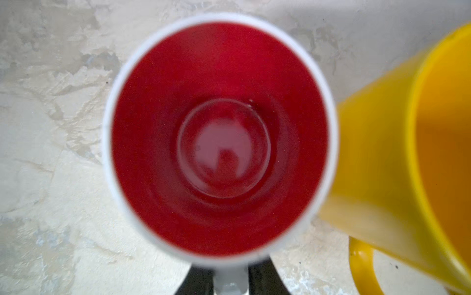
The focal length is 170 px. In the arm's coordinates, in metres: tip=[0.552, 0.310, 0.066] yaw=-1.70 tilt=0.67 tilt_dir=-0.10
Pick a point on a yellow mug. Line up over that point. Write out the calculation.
Yellow mug: at (382, 166)
Going straight down, the gripper lands at: (231, 222)
Error right in the image: about 0.047 m
Error up in the image: about 0.034 m
Image right, in the arm's axes = (cos(yaw), sin(yaw)) = (cos(-1.70), sin(-1.70)) = (-0.129, -0.992)
Image up, in the arm's axes = (-sin(yaw), cos(yaw)) = (0.992, -0.129)
Move = error right * image right + error up * image up = 0.047 * (-0.129, -0.992) + 0.034 * (0.992, -0.129) = (0.028, -0.051) m
New position = tip + move = (0.552, 0.310) + (0.028, -0.051) = (0.580, 0.259) m
Length of the move = sqrt(0.028^2 + (-0.051)^2) = 0.058 m
Lined up to begin with (within 0.02 m)? 0.058 >= 0.02, so no
